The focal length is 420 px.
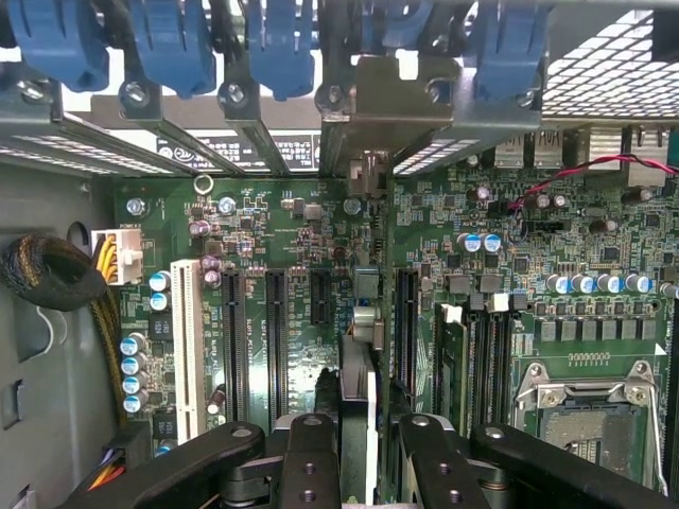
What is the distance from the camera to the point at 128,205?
0.624ft

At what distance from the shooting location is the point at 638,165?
0.565 ft

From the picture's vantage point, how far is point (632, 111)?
0.155 meters

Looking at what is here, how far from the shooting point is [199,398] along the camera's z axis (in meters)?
0.192

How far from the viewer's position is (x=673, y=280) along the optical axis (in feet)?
0.680

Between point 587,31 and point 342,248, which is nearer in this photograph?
point 587,31

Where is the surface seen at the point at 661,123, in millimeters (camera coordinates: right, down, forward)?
(130, -55, 167)

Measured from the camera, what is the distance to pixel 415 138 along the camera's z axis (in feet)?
0.340

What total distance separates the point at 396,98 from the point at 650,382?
0.708 feet

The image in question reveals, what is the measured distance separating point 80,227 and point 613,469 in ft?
0.929

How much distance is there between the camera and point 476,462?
0.093 meters

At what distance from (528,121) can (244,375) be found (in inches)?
6.45

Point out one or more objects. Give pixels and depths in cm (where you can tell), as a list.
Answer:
- gpu [360,362]
- green motherboard [266,244]: 19.6 cm

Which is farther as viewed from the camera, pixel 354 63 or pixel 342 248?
pixel 342 248

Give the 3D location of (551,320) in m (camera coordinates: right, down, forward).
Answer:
(0.104, 0.030, 0.204)

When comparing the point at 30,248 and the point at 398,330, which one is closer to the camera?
the point at 30,248

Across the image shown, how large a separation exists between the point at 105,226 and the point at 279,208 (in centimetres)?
8.0

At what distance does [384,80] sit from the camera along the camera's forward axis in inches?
3.39
